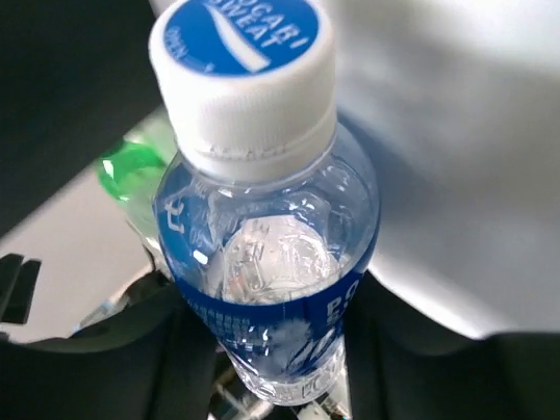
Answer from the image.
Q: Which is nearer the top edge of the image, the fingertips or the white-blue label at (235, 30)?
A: the white-blue label at (235, 30)
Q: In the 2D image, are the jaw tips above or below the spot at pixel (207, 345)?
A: above
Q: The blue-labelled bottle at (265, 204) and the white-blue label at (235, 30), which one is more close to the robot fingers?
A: the blue-labelled bottle
